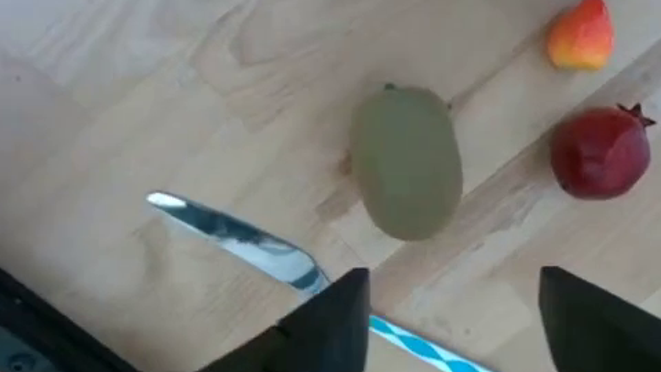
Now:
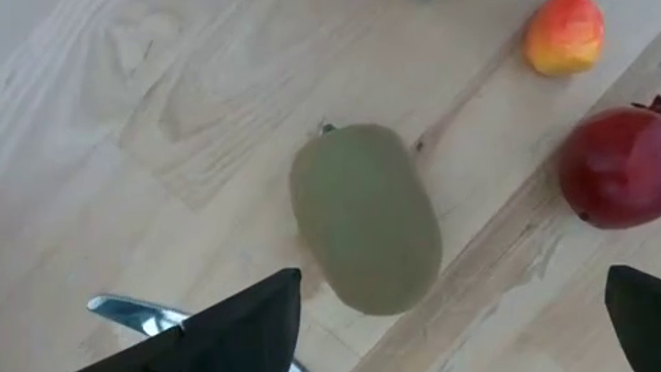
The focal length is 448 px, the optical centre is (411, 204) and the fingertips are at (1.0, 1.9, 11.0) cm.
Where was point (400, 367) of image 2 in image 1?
[400, 280]
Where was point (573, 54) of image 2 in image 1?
[586, 59]
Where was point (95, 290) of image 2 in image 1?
[154, 186]
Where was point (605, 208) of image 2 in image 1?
[582, 183]
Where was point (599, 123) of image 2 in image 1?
[593, 119]
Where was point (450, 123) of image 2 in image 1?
[476, 92]
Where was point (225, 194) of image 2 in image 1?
[280, 121]
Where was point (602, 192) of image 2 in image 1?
[583, 171]
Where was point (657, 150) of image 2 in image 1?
[630, 148]
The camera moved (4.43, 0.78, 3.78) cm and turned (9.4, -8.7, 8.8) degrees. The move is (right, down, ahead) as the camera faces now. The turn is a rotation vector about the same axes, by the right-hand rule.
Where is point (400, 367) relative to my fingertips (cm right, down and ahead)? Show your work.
Match in image 1: (400, 280)
Lens distortion: small
Without the rotation = (400, 280) rotated by (-9.4, 8.7, -8.8) degrees = (488, 355)
Disparity in x = 488 - 400 = 88 px
Pixels from centre = 488 - 411 = 77 px
Depth = (focal length * move right - pixels from centre * move ahead) / disparity = (448 * 4.43 - 77 * 3.78) / 88 = (1984.64 - 291.06) / 88 = 1693.58 / 88 = 19.2 cm
Right of the camera = (x - centre x) * depth / focal length = (400 - 411) * 19.2 / 448 = -0.5 cm
Down from the camera = (y - centre y) * depth / focal length = (367 - 204) * 19.2 / 448 = 7.0 cm
From the fingertips = (right, down, depth) - fingertips = (-0.5, 7.0, 19.2) - (1.0, 1.9, 11.0) = (-1.5, 5.1, 8.2) cm
If I closed now, would that point be between the fingertips? no
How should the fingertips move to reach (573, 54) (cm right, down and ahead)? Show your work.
Match in image 1: (586, 59)
Lens distortion: small
Without the rotation = (586, 59) rotated by (-9.4, 8.7, -8.8) degrees = (640, 99)
Disparity in x = 640 - 573 = 67 px
Pixels from centre = 640 - 411 = 229 px
Depth = (focal length * move right - pixels from centre * move ahead) / disparity = (448 * 4.43 - 229 * 3.78) / 67 = (1984.64 - 865.62) / 67 = 1119.02 / 67 = 16.7 cm
Right of the camera = (x - centre x) * depth / focal length = (573 - 411) * 16.7 / 448 = 6.0 cm
Down from the camera = (y - centre y) * depth / focal length = (54 - 204) * 16.7 / 448 = -5.6 cm
From the fingertips = (right, down, depth) - fingertips = (6.0, -5.6, 16.7) - (1.0, 1.9, 11.0) = (5.0, -7.5, 5.7) cm
If I closed now, would that point be between the fingertips? no
